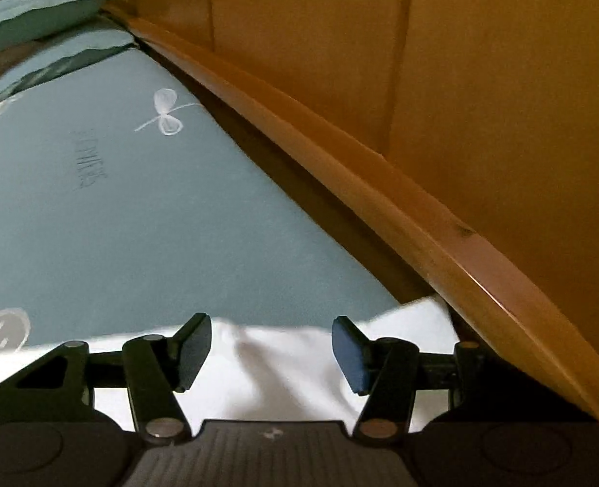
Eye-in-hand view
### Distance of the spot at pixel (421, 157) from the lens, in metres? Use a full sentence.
The estimated depth of the spot at pixel (421, 157) from the camera is 0.17 metres.

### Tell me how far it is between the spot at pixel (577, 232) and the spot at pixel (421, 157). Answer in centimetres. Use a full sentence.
As the crow flies, the spot at pixel (577, 232) to the spot at pixel (421, 157) is 8 centimetres.

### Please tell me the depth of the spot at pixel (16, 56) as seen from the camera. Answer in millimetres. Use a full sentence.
The spot at pixel (16, 56) has a depth from the camera of 513 millimetres.

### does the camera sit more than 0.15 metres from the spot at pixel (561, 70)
Nope.

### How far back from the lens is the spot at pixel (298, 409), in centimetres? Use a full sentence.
Looking through the camera, the spot at pixel (298, 409) is about 15 centimetres away.

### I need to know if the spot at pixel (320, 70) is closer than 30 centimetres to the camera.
Yep.

